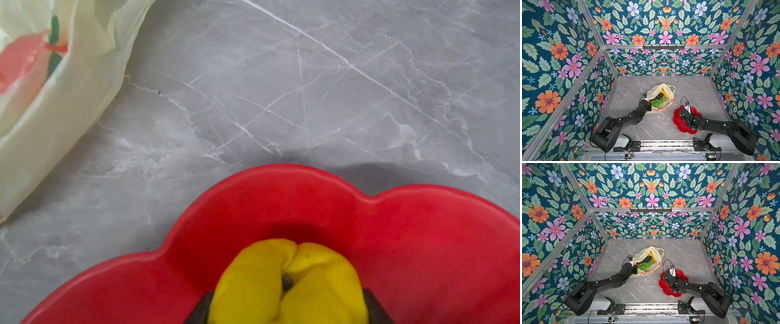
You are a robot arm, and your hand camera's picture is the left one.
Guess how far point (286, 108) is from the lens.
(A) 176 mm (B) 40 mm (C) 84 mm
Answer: (A) 176 mm
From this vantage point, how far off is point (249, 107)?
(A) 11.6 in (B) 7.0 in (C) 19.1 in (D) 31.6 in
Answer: (B) 7.0 in
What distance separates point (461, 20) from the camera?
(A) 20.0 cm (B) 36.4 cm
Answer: (A) 20.0 cm
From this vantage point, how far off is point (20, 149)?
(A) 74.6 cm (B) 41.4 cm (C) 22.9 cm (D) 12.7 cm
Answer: (D) 12.7 cm
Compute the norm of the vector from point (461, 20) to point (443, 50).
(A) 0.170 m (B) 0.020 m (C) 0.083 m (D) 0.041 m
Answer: (D) 0.041 m
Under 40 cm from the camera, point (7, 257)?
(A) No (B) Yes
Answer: (B) Yes
